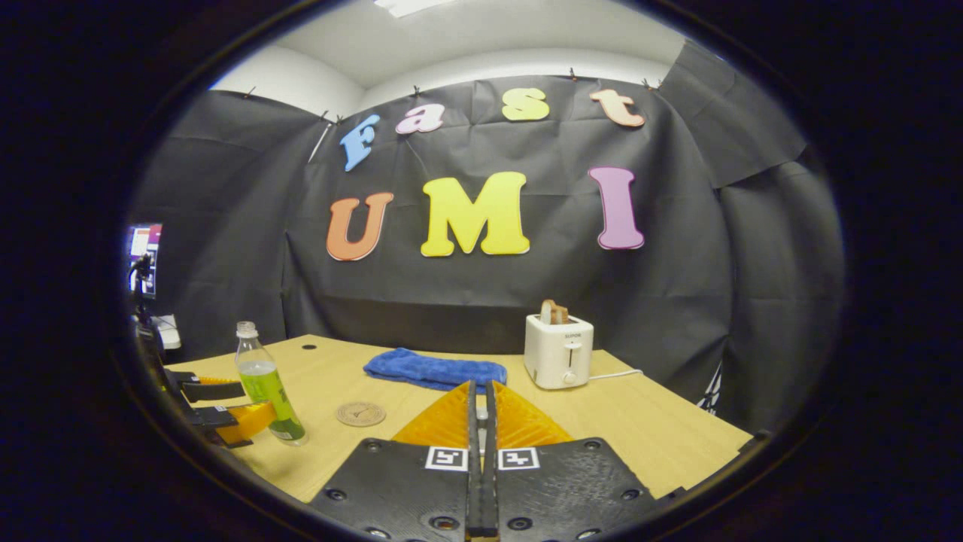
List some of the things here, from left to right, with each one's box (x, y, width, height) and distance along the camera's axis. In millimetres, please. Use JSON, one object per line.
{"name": "orange letter", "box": [327, 193, 66, 67], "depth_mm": 849}
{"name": "round wooden coaster", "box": [336, 402, 50, 25], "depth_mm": 321}
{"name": "blue letter", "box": [340, 114, 40, 58], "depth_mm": 928}
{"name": "blue towel", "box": [363, 348, 144, 45], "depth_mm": 550}
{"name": "pink letter", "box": [396, 104, 49, 31], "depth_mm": 850}
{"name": "yellow letter", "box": [421, 172, 109, 85], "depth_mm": 747}
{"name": "yellow letter", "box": [502, 88, 47, 32], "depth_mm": 761}
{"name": "white toaster", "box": [524, 315, 70, 74], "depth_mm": 461}
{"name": "purple letter", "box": [588, 166, 56, 83], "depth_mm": 630}

